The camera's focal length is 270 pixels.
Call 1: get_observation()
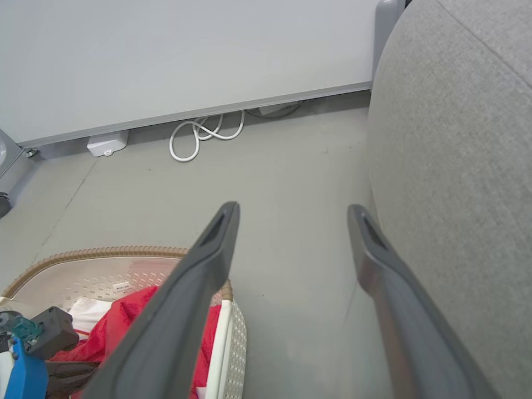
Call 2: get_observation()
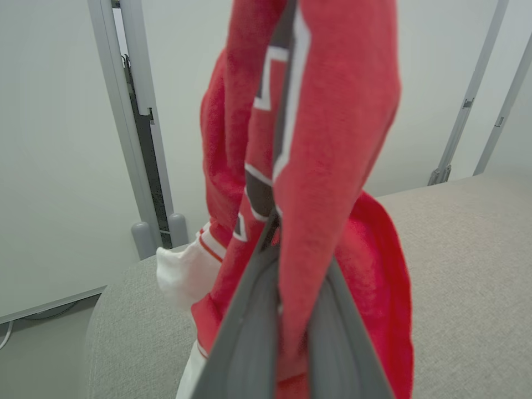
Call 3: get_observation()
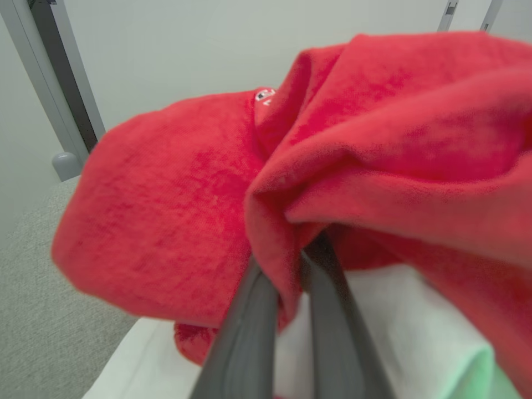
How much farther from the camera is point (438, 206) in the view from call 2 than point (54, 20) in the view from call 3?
11.5 cm
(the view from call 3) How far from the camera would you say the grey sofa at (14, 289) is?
about 19.5 cm
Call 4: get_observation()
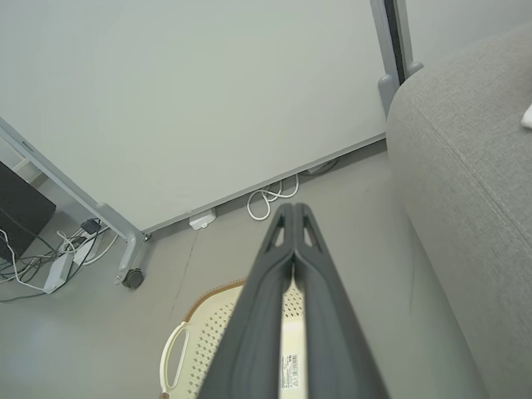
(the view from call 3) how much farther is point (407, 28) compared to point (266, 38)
about 17.9 cm
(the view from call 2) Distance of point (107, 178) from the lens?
about 58.5 cm
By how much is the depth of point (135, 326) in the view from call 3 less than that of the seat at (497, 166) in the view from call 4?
5.5 cm
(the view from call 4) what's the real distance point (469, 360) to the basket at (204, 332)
about 46.9 cm
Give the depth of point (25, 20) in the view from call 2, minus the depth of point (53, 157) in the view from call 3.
-9.0 cm
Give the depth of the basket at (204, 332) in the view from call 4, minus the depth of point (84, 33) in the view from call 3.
12.0 cm
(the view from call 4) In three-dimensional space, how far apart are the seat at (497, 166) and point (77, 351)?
about 111.8 cm
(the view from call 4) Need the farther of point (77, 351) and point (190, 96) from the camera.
point (77, 351)
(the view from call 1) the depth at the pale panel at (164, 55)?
about 55.8 cm
